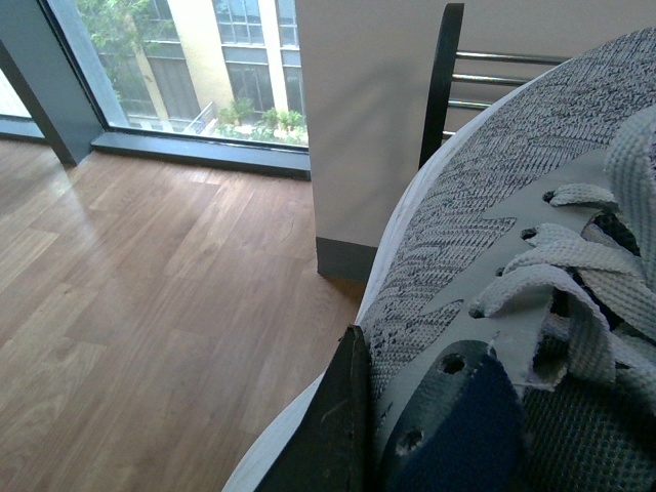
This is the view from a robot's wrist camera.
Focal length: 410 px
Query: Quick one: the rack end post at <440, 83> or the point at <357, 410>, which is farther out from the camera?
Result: Depth comparison of the point at <357, 410> and the rack end post at <440, 83>: the farther is the rack end post at <440, 83>.
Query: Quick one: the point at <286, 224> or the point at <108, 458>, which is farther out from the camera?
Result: Depth comparison of the point at <108, 458> and the point at <286, 224>: the farther is the point at <286, 224>.
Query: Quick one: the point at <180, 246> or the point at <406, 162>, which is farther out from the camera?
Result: Depth comparison of the point at <406, 162> and the point at <180, 246>: the farther is the point at <180, 246>.
